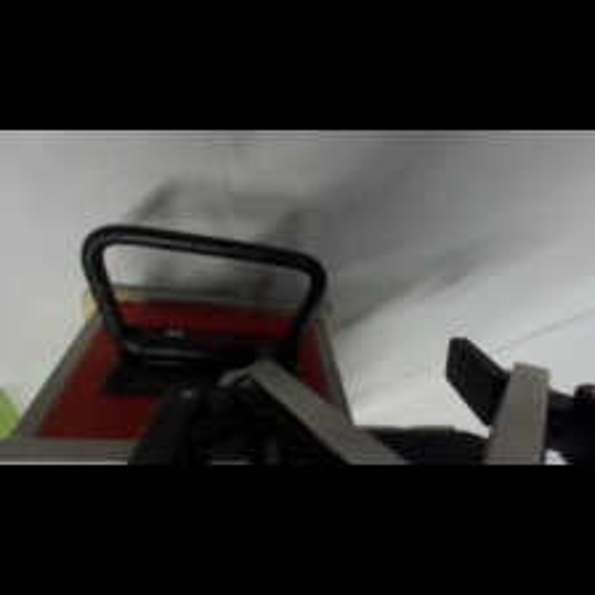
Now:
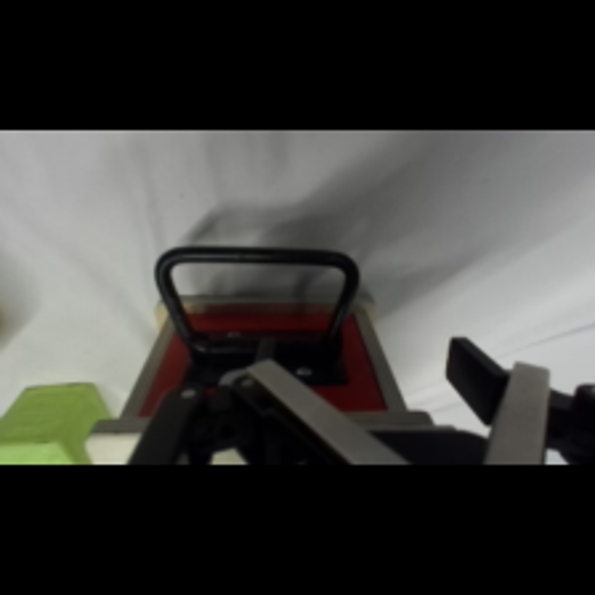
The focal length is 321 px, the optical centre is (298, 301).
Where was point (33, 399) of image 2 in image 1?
out of view
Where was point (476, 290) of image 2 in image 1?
[440, 304]
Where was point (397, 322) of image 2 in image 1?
[356, 330]
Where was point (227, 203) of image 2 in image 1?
[175, 183]
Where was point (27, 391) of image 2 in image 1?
out of view
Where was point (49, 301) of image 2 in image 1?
out of view
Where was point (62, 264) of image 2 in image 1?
out of view
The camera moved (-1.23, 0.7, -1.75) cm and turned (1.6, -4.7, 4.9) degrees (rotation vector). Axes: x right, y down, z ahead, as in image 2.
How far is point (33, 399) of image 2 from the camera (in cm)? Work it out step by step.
Same point in image 1: out of view, so can't triangulate
Depth ~ 24.8 cm
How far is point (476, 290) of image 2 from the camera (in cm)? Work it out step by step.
Same point in image 1: (440, 304)
Lens distortion: small
With the camera's turn undone = (440, 304) rotated by (-1.6, 4.7, -4.9) degrees = (473, 299)
Disparity in y = 299 - 290 = 9 px, too small to triangulate
Depth ~ 23.3 cm
